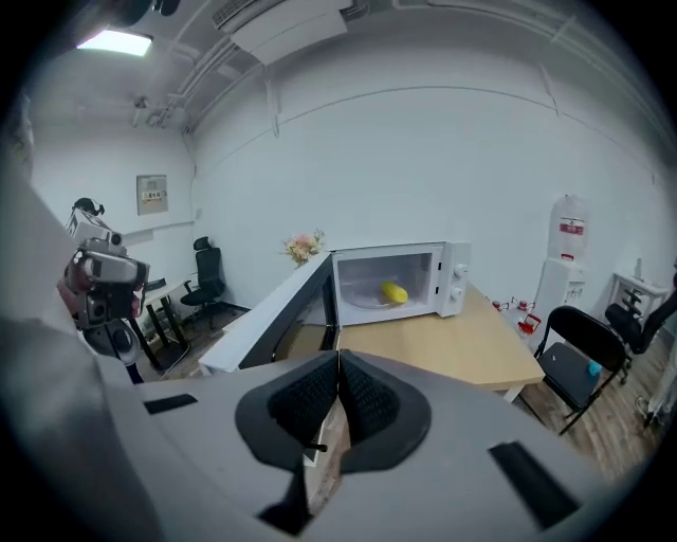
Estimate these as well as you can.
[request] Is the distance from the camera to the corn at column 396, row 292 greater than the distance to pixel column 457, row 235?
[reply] No.
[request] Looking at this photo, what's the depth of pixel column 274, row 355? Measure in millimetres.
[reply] 128 millimetres.
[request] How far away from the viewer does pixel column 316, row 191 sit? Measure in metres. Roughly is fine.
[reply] 1.24 metres.
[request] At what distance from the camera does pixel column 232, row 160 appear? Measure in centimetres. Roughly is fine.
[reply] 142 centimetres.
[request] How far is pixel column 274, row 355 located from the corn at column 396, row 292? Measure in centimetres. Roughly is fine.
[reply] 43 centimetres.
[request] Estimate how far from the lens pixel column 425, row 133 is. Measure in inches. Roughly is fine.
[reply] 34 inches.
